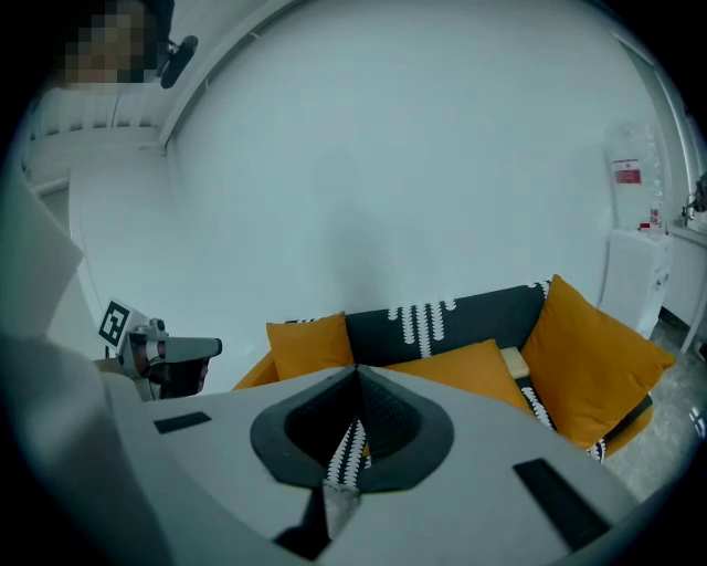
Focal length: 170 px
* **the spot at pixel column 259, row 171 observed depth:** 76.5 cm
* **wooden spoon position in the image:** not in this picture
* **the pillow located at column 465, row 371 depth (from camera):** 48.5 cm
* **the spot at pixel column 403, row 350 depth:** 75.2 cm
